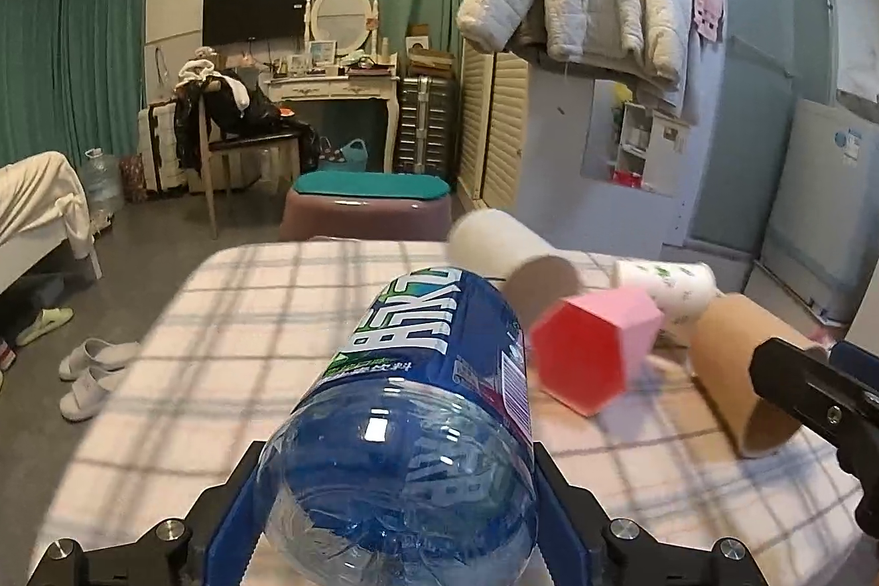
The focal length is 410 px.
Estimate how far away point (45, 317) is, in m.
1.071
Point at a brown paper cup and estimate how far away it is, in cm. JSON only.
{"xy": [726, 336], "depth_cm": 20.2}
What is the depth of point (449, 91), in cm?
193.8
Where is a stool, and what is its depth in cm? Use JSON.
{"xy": [402, 207], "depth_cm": 69.8}
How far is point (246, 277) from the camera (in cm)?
34.0
